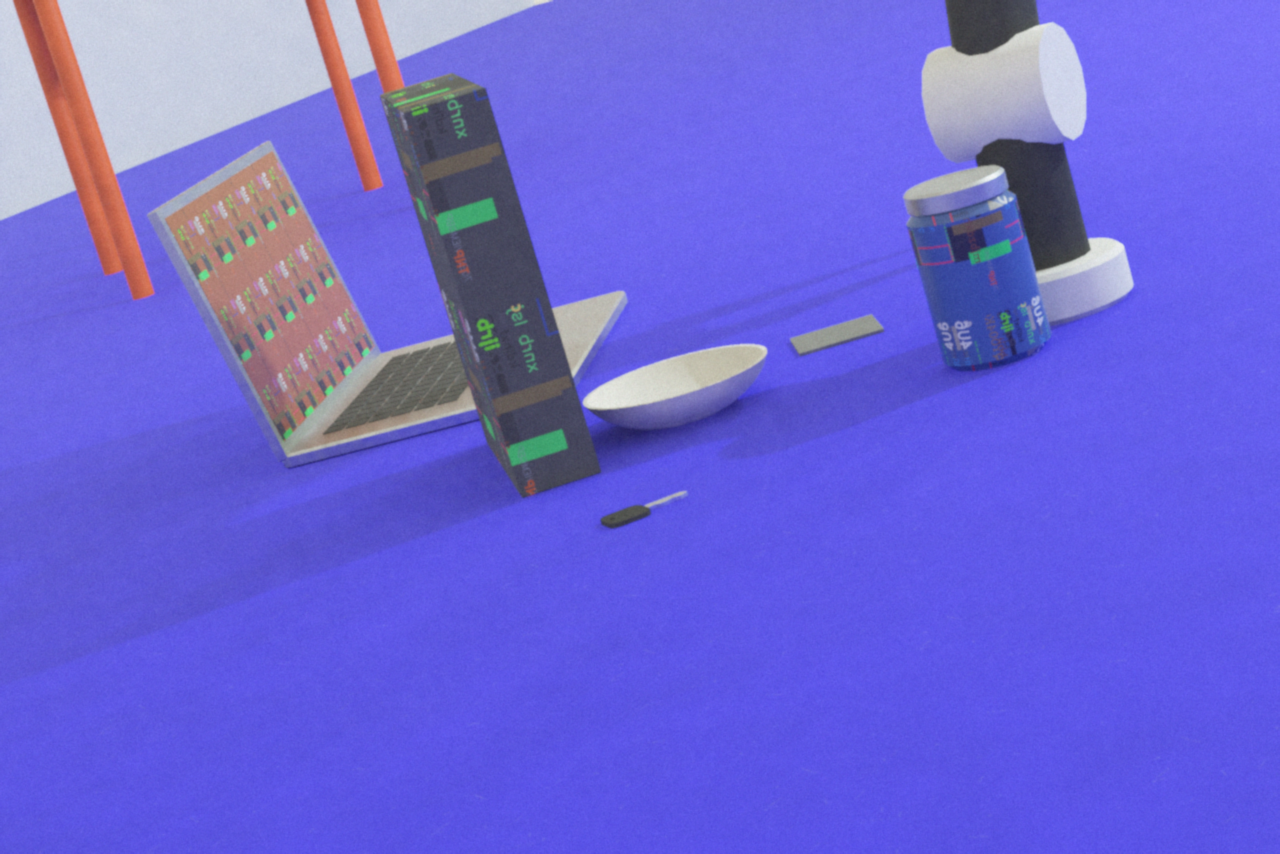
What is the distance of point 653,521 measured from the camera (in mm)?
1662

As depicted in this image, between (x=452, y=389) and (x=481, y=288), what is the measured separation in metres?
0.41

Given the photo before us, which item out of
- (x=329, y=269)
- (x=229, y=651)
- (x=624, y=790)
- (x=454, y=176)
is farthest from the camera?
(x=329, y=269)

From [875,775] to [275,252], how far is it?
1257 millimetres

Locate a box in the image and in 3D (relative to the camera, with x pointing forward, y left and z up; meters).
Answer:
[490,281], at (1.788, 0.096, 0.094)

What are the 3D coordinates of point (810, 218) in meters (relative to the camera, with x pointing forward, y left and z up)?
(2.574, -0.158, 0.194)

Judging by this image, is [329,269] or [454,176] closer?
[454,176]

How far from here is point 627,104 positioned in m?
4.02

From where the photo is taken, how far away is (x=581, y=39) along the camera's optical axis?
5.46 meters

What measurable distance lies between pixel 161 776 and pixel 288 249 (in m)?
0.96

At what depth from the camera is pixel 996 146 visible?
6.086 feet

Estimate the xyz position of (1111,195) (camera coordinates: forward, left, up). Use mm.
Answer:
(2254, -384, 188)

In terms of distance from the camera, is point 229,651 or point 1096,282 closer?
point 229,651

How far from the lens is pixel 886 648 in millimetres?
1307

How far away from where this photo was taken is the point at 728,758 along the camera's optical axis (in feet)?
4.01

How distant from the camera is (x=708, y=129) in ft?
11.34

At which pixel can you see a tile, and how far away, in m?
[836,335], 2.017 m

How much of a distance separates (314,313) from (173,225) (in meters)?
0.24

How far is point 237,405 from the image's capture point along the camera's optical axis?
2483 mm
